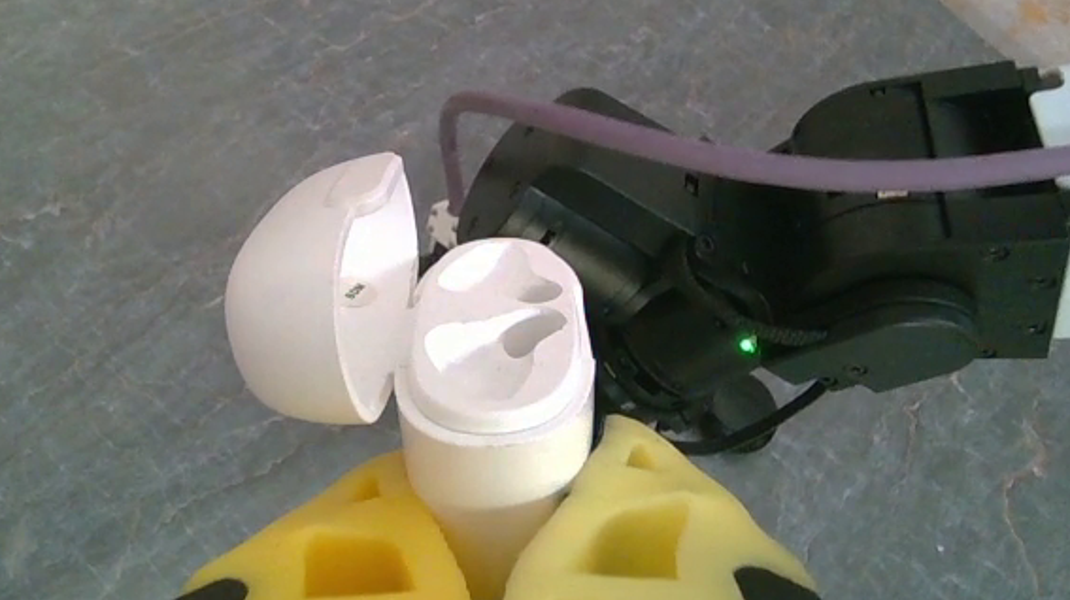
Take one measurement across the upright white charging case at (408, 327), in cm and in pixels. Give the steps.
True span ~ 4.2 cm
Endpoints: (275, 205), (571, 477)
Span in the image = sqrt((571 - 275)**2 + (477 - 205)**2) = 402 px
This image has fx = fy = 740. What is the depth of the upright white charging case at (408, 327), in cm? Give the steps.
Depth = focal length * true span / span in the image = 740 * 4.2 / 402 = 7.7 cm
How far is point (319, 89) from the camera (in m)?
0.534
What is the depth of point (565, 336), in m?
0.078
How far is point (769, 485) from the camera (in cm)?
42.0
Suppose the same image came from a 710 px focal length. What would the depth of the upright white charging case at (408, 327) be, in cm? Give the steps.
Depth = focal length * true span / span in the image = 710 * 4.2 / 402 = 7.4 cm
